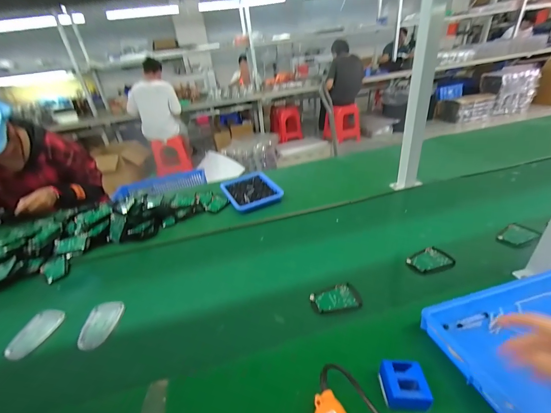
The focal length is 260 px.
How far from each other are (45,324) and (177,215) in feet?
1.38

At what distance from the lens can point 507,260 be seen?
0.59 meters

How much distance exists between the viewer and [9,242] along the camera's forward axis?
75.4 cm

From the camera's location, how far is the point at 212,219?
866mm

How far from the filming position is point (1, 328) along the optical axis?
0.74 m

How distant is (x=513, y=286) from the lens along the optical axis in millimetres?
483

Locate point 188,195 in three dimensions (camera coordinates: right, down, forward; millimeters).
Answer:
(-318, -42, 944)

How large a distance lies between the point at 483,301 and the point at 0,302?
3.751 feet

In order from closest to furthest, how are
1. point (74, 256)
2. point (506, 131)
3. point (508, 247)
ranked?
point (508, 247) → point (74, 256) → point (506, 131)

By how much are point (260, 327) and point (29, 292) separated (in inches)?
27.29

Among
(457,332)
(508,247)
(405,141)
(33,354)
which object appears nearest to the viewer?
(457,332)

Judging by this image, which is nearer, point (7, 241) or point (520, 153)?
point (7, 241)

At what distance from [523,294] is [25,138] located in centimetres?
175.1

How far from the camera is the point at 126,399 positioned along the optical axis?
0.56 metres

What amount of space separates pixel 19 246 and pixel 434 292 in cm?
111.7

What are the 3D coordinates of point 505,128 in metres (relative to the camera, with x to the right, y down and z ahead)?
(0.792, -0.269, 0.919)

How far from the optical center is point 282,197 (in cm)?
91.0

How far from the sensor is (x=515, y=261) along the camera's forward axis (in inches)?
22.82

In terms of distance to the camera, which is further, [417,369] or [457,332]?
[457,332]

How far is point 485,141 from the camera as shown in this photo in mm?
959

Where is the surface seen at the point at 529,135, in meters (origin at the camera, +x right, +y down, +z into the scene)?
(0.839, -0.236, 0.885)

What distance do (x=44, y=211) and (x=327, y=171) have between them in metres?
1.10

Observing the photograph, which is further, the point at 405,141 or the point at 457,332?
the point at 405,141
